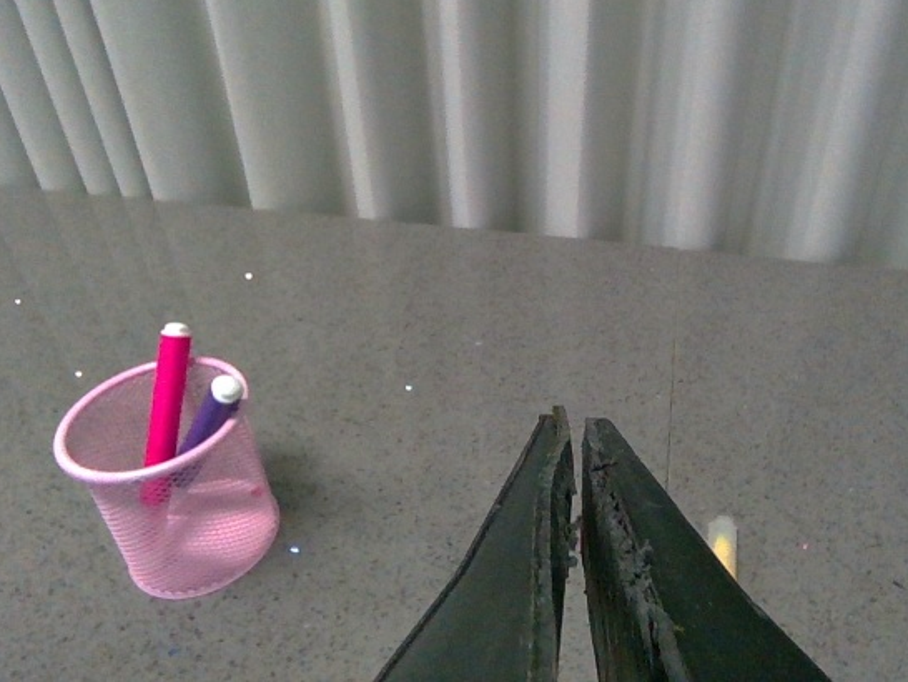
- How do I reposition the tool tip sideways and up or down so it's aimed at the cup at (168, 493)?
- About 17.4cm to the left and 16.4cm down.
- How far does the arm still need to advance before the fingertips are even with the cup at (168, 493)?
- Still 14.1cm.
